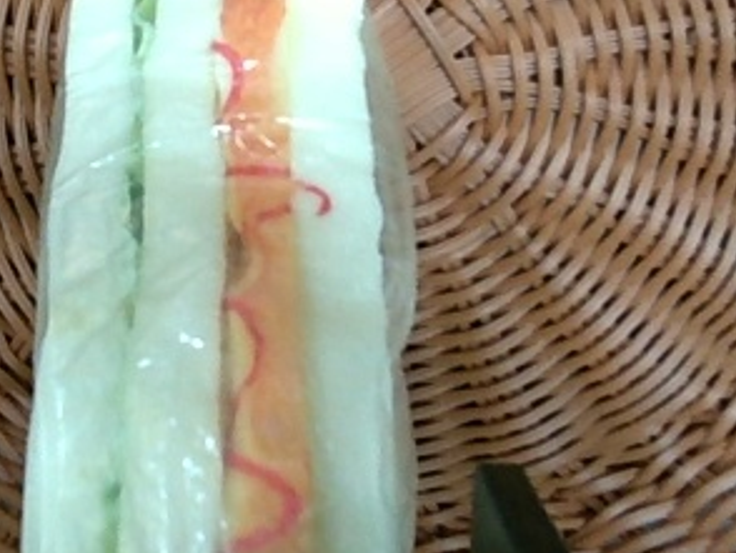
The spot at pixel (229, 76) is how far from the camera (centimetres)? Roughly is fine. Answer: 14 centimetres, roughly.
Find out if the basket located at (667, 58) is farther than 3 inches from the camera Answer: yes
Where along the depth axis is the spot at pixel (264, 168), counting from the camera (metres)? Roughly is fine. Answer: That's 0.14 metres.
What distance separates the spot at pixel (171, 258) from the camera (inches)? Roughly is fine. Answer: That's 5 inches.
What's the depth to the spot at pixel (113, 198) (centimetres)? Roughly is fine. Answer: About 14 centimetres from the camera.
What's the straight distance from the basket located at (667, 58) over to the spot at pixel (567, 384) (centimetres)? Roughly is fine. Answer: It comes to 8 centimetres.
